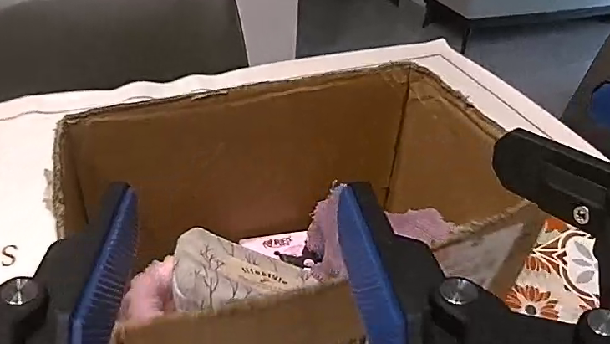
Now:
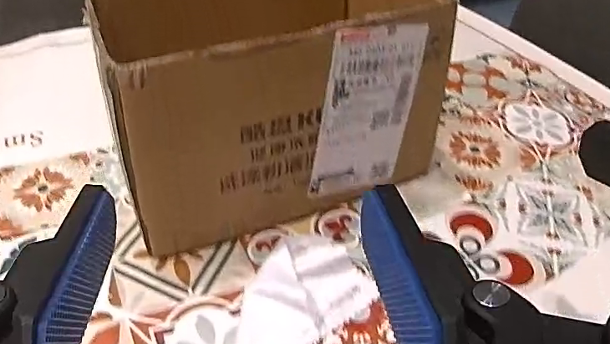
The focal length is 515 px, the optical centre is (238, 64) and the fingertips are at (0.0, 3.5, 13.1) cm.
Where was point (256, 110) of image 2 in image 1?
out of view
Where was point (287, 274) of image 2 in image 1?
out of view
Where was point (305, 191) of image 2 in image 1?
out of view
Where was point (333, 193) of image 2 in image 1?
out of view
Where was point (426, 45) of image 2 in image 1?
[512, 245]
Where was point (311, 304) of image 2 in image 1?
out of view
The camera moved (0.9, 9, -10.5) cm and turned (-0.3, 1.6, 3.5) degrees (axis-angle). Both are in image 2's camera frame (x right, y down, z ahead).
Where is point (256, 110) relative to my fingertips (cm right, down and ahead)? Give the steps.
Same point in image 1: out of view, so can't triangulate
Estimated depth: about 29.6 cm
Right of the camera = (x - centre x) * depth / focal length = (256 - 238) * 29.6 / 515 = 1.0 cm
Down from the camera = (y - centre y) * depth / focal length = (110 - 64) * 29.6 / 515 = 2.6 cm
From the fingertips = (right, down, depth) - fingertips = (1.0, 2.6, 29.6) - (0.0, 3.5, 13.1) = (1.0, -0.9, 16.5) cm
Would the fingertips close on that exact spot? no
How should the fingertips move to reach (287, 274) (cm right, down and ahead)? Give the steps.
Same point in image 1: out of view, so can't triangulate
Estimated depth: about 29.9 cm
Right of the camera: about 3.0 cm
Down from the camera: about 13.0 cm
From the fingertips = (right, down, depth) - fingertips = (3.0, 13.0, 29.9) - (0.0, 3.5, 13.1) = (3.0, 9.5, 16.8) cm
Would the fingertips close on that exact spot? no
